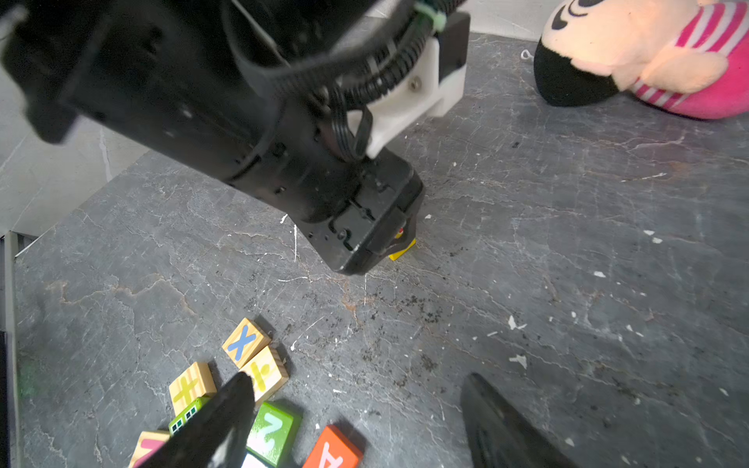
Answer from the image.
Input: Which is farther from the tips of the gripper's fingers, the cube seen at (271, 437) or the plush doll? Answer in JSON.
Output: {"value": "plush doll"}
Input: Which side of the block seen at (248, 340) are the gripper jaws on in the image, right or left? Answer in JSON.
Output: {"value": "right"}
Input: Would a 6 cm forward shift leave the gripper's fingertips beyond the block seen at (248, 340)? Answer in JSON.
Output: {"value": false}
